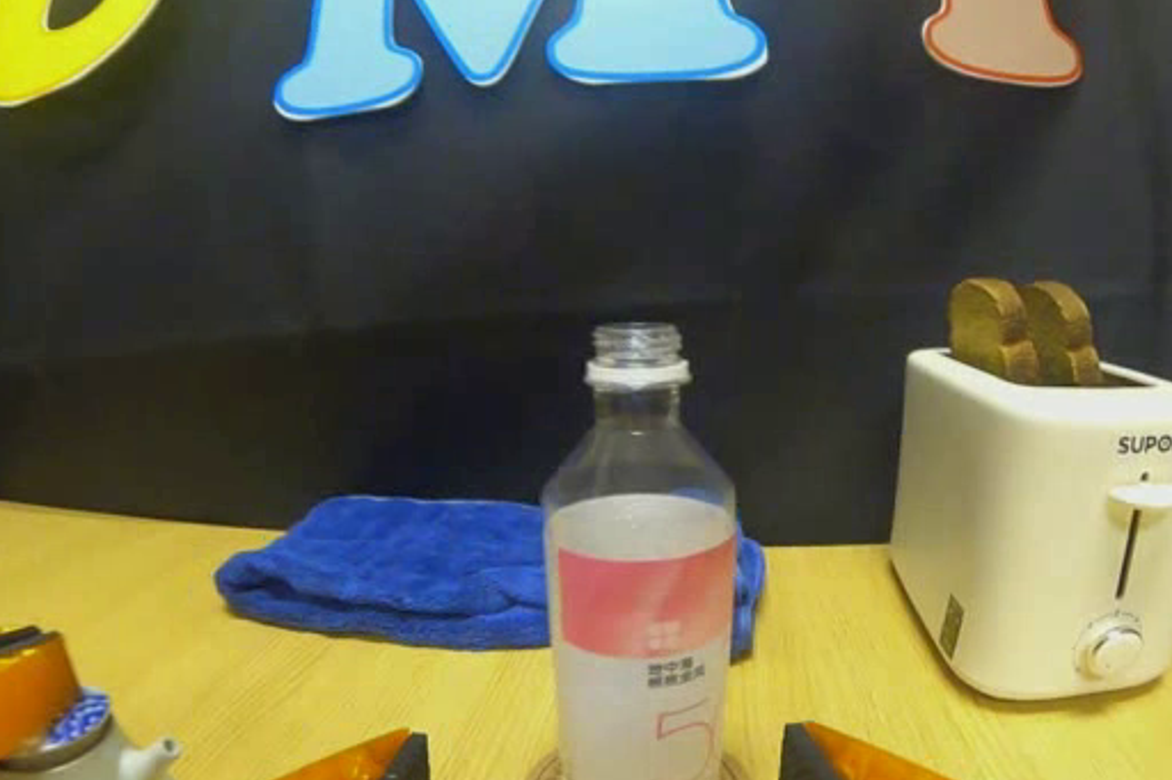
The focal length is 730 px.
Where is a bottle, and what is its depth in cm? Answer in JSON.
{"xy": [642, 499], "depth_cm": 18.7}
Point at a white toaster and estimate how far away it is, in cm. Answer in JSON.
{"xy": [1058, 476], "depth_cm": 24.2}
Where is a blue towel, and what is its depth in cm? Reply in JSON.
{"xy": [406, 568], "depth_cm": 39.8}
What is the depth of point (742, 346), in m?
0.474
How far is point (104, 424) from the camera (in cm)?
53.2
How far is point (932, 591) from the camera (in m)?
0.347
